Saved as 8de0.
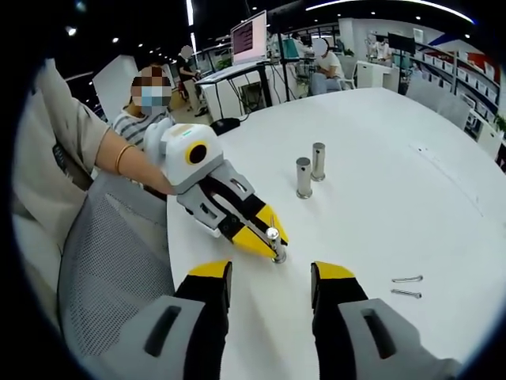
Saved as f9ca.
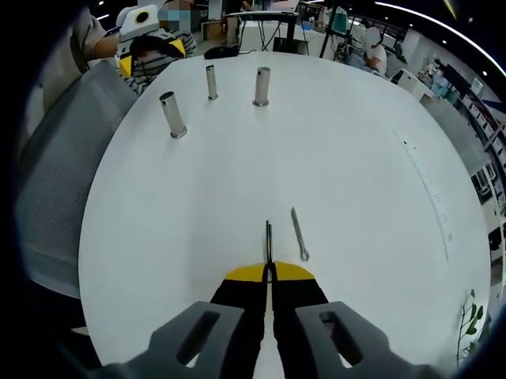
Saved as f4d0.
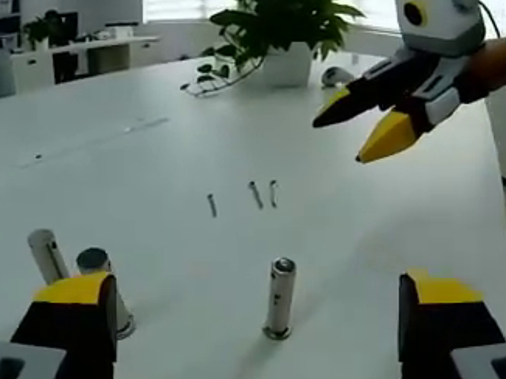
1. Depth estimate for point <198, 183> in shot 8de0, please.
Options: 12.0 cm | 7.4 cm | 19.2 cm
19.2 cm
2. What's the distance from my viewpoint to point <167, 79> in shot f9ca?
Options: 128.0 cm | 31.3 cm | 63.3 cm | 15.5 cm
31.3 cm
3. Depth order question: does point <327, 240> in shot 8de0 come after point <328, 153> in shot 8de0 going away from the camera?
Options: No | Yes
No
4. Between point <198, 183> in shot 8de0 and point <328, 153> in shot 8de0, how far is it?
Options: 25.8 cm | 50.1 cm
25.8 cm
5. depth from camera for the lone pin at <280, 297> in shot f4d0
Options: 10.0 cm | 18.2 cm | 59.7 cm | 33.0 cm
18.2 cm
